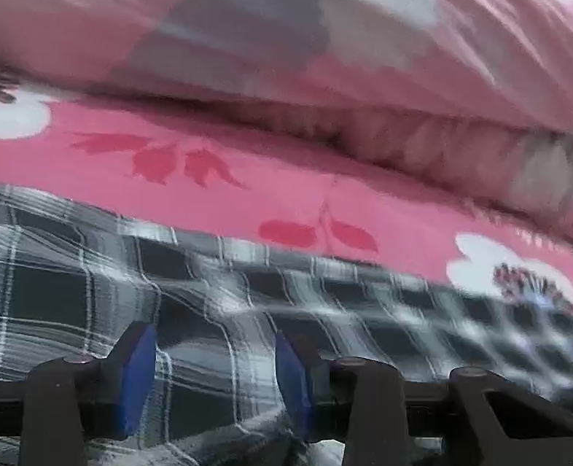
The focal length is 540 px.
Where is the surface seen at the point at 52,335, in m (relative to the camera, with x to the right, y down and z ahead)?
(-0.079, 0.036, 0.173)

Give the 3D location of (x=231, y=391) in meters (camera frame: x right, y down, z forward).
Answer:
(-0.020, 0.060, 0.199)

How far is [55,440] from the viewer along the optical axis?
0.236 feet

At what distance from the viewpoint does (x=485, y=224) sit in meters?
0.655

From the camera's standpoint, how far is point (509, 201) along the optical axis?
2.384ft

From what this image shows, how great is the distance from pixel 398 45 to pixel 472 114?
0.167 m

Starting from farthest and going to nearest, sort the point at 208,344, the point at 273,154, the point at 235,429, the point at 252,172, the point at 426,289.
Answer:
the point at 273,154
the point at 252,172
the point at 426,289
the point at 208,344
the point at 235,429

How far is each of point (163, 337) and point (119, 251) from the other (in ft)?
0.193

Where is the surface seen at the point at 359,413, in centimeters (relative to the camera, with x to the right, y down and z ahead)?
(1.3, 3.0, 8.9)

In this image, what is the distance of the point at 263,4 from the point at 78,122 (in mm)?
188

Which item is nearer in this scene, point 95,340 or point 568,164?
point 95,340

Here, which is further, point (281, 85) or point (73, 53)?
point (281, 85)

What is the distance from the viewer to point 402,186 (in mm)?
642

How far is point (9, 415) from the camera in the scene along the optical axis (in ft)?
0.279

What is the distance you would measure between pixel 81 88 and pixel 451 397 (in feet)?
1.491

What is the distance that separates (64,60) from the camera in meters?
0.433

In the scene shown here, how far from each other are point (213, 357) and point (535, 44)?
52.5cm

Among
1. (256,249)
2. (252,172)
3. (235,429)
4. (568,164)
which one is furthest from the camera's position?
(568,164)

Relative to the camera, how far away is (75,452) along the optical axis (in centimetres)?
6.9

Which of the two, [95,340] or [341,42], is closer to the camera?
[95,340]

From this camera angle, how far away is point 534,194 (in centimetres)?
72.2

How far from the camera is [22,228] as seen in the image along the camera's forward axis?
208mm

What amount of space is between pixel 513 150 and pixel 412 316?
17.79 inches
